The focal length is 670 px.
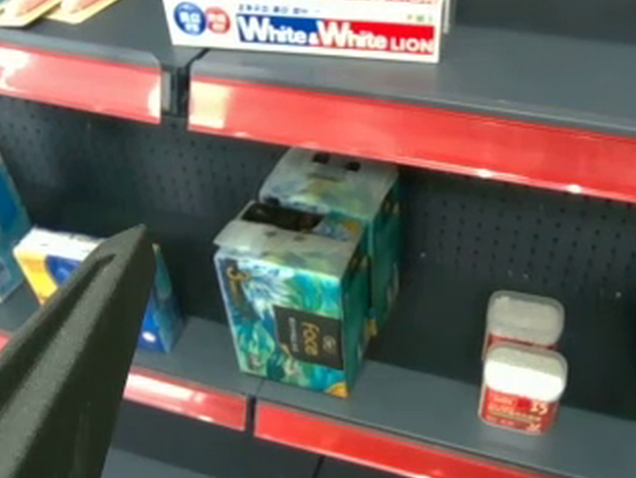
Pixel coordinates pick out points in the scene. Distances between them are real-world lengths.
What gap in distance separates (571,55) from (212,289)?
0.515m

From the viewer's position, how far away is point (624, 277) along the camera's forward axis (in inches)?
31.34

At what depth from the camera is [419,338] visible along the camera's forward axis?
78.7 cm

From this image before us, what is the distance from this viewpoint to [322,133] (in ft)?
1.534

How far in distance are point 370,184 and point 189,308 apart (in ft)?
0.916

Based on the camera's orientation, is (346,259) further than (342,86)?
Yes

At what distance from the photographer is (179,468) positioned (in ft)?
3.337

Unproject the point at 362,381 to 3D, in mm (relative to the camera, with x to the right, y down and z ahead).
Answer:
(51, 159, 740)

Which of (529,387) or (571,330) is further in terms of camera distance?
(571,330)

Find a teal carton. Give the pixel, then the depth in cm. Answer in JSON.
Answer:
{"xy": [305, 271], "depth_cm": 62.0}

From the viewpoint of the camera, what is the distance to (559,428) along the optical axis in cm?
68.9

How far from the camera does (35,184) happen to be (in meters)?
1.036

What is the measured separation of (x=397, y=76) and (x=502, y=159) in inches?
3.88

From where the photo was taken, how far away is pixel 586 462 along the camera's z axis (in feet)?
2.149

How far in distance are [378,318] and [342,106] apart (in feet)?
1.219

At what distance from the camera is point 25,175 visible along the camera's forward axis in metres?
1.032

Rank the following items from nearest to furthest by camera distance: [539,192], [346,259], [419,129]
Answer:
1. [419,129]
2. [346,259]
3. [539,192]

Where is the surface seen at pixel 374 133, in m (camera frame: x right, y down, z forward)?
(0.039, -0.071, 0.456)
